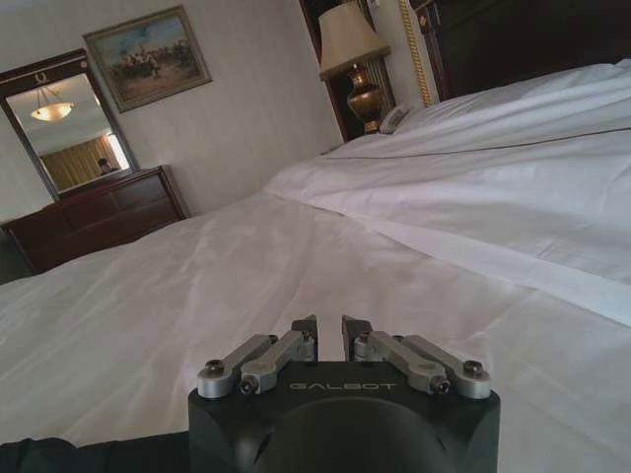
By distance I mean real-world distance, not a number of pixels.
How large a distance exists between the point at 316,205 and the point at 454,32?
4.140 feet

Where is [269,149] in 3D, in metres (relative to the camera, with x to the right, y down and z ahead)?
(-0.382, -0.817, 3.515)

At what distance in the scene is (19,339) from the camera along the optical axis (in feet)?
2.291

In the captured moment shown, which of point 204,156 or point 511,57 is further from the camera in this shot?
point 204,156

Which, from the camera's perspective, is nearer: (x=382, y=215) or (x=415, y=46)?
(x=382, y=215)

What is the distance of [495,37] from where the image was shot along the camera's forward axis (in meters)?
1.472

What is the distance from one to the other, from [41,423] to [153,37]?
3.410m

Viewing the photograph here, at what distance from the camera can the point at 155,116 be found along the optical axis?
3231 mm

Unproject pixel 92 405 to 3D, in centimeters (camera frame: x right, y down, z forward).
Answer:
(-23.7, 18.0, 41.4)

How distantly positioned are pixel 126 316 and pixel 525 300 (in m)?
0.567

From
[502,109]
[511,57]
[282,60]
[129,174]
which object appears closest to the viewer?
[502,109]

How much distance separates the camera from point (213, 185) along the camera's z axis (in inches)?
136.07

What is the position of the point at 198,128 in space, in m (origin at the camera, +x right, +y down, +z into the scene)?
(-0.978, -0.957, 3.335)

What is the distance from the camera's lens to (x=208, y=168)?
11.211 ft

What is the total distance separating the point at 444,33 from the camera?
172.0 centimetres

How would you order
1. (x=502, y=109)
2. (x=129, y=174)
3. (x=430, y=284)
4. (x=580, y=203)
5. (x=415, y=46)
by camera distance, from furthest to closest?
(x=129, y=174), (x=415, y=46), (x=502, y=109), (x=430, y=284), (x=580, y=203)

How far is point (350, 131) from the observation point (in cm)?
350.7

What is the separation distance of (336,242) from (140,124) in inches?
122.56

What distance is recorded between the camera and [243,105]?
338.8 centimetres

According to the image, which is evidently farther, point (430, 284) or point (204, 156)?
point (204, 156)

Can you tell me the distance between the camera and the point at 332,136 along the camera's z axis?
3.634 m

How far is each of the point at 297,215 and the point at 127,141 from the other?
9.325 ft

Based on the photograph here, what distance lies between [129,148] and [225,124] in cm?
82.1
